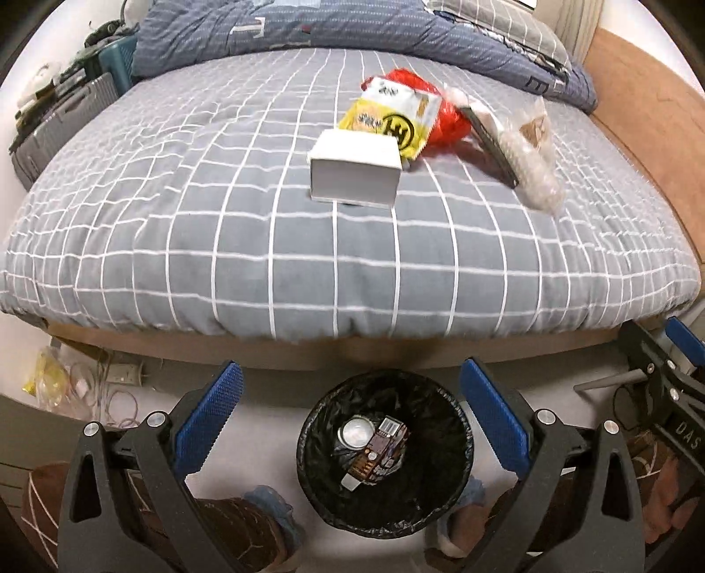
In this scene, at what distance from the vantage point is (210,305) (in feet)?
0.641

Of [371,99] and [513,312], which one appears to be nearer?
[513,312]

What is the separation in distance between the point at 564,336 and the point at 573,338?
0.057 meters

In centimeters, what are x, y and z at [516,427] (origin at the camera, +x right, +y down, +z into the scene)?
(5.1, 4.2, 6.4)

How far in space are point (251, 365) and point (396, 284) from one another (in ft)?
0.950

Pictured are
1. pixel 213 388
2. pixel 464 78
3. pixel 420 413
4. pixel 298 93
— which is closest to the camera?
pixel 213 388

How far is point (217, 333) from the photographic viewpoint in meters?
0.213

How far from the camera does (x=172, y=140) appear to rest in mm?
270

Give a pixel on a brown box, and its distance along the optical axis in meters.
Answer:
(379, 454), 0.482 meters

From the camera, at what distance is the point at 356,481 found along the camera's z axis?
45.2 cm

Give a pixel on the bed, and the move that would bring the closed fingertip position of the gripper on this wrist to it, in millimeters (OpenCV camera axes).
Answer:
(265, 265), offset (-63, -52, 63)

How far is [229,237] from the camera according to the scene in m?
0.195

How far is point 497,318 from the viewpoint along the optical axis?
21.4 centimetres

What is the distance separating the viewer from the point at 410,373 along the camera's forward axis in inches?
16.01

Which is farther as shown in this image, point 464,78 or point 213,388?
point 464,78

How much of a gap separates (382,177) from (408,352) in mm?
223

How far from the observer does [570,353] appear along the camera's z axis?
0.691 meters

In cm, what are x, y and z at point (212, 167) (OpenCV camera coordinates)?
(-14.1, -12.3, 23.0)

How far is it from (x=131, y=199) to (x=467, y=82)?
2.740 feet
